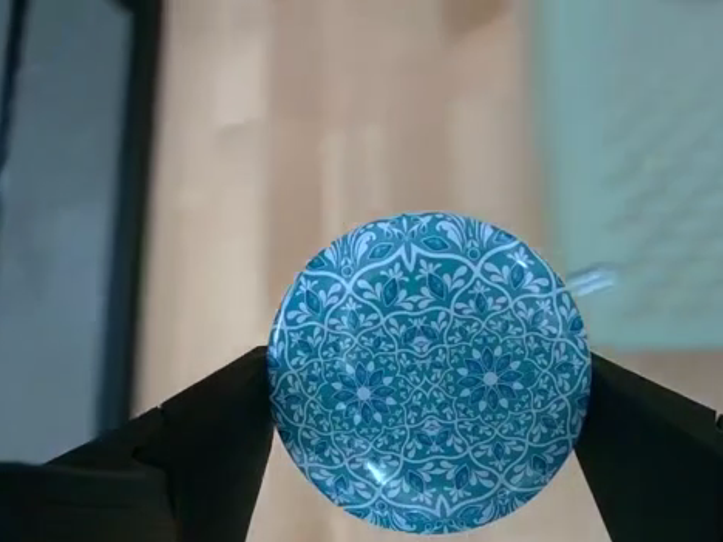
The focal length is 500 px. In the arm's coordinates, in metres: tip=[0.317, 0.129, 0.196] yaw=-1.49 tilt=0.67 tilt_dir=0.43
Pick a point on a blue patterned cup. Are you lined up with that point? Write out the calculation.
Blue patterned cup: pixel (431, 372)
Spot straight below the gripper: (418, 370)
Gap right in the image ≈ 0.007 m
Gap up in the image ≈ -0.003 m
Image right, in the arm's axes = (cos(yaw), sin(yaw)) = (cos(-1.49), sin(-1.49)) = (0.081, -0.997)
Image up, in the arm's axes = (-sin(yaw), cos(yaw)) = (0.997, 0.081)
Move = gap right * image right + gap up * image up = 0.007 * (0.081, -0.997) + (-0.003) * (0.997, 0.081) = (-0.002, -0.007) m
Goal = tip + move = (0.317, 0.129) + (-0.002, -0.007) = (0.315, 0.122) m
Length of the move = sqrt((-0.002)^2 + (-0.007)^2) = 0.007 m
Lined up (within 0.02 m)? 0.007 < 0.02, so yes
